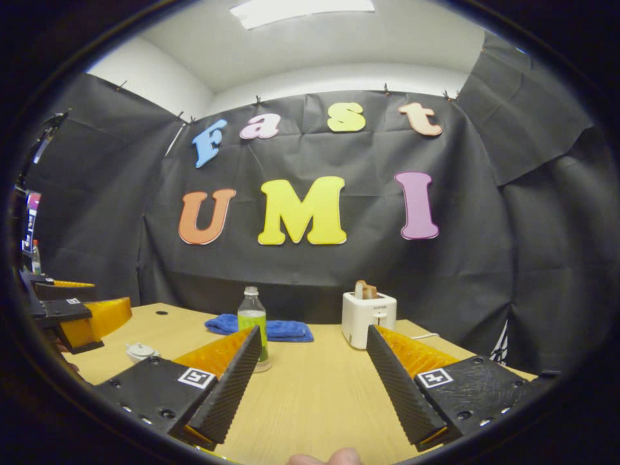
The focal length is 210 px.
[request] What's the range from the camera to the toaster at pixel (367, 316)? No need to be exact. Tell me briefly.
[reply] Maybe 19 inches.
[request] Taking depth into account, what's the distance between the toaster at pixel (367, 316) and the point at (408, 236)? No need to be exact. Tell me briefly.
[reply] Best guess: 16 inches.
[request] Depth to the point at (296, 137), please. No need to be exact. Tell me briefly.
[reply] Looks like 39 inches.
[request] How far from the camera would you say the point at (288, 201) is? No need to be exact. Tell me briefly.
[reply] Depth: 34 inches.
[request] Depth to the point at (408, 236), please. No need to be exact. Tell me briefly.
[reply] Its depth is about 28 inches.
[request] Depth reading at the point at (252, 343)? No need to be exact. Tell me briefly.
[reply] The depth is 5 inches.
